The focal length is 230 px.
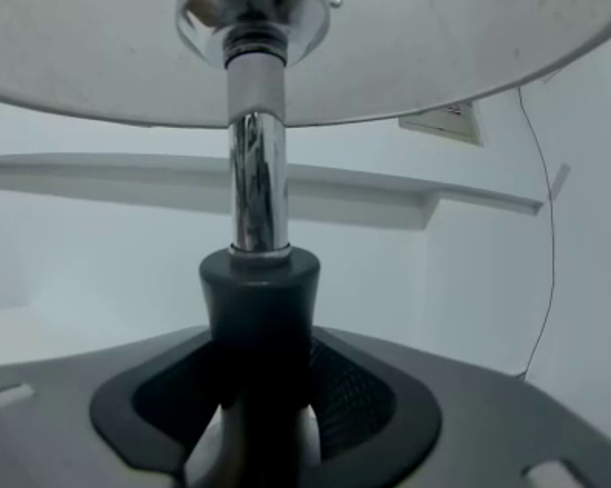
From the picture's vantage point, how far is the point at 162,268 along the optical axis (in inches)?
29.39

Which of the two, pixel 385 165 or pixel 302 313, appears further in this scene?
pixel 385 165

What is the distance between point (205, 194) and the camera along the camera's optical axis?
0.787 metres

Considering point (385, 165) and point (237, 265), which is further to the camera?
point (385, 165)

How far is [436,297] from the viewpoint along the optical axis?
85.4 cm

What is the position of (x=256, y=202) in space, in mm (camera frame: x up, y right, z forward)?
(13, -16, 73)

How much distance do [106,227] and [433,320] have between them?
132.4cm

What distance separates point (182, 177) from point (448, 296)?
3.693ft

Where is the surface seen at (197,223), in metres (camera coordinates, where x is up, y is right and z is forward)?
(0.067, -0.388, 0.777)

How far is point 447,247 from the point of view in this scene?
86.7 centimetres

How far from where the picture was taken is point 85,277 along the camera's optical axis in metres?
0.690

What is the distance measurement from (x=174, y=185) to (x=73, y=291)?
0.640 metres

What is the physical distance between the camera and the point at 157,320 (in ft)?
2.399

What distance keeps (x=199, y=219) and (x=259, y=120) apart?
803 mm

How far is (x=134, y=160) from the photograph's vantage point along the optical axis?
67.5 cm

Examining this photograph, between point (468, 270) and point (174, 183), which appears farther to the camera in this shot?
point (468, 270)

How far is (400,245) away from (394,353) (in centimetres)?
87.7

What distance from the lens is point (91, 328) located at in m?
0.680

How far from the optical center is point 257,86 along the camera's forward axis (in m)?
0.065

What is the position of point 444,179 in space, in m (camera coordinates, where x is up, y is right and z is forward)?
(0.218, 0.505, 0.774)

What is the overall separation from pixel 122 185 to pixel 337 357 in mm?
1028
